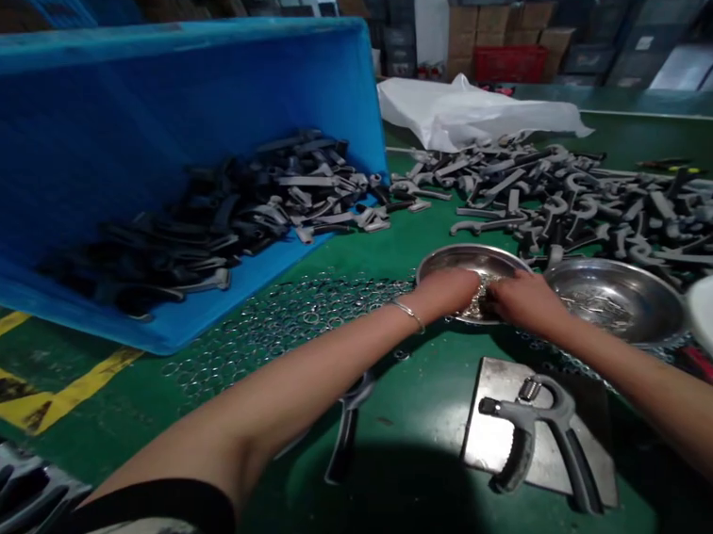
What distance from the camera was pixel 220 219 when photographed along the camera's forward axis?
1.857 ft

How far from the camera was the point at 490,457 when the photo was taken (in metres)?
0.29

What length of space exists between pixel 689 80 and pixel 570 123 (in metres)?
8.13

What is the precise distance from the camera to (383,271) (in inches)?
21.62

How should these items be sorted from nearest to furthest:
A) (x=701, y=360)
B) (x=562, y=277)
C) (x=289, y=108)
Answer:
(x=701, y=360) < (x=562, y=277) < (x=289, y=108)

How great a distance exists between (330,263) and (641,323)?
515 millimetres

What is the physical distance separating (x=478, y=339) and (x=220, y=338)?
1.253ft

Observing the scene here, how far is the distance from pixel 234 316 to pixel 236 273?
108 mm

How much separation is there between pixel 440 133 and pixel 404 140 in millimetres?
423

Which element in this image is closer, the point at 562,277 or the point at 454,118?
the point at 562,277

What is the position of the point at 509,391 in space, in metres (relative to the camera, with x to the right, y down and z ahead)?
(0.184, 0.203, 0.327)

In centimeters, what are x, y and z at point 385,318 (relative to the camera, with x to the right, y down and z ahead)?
(3.2, 7.0, 29.9)

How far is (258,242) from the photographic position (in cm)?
62.4

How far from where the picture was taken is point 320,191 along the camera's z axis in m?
0.64

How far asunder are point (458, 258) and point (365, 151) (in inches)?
16.43

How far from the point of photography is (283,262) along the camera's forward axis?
23.20 inches

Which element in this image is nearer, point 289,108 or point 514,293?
point 514,293

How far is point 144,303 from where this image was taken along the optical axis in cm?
53.2

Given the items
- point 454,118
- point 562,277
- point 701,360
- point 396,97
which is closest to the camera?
point 701,360

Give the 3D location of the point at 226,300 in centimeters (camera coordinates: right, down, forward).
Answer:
(-20.5, 7.3, 54.4)

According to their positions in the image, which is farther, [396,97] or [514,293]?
[396,97]

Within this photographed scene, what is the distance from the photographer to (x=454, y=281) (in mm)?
351

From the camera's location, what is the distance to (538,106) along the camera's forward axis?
0.76 m
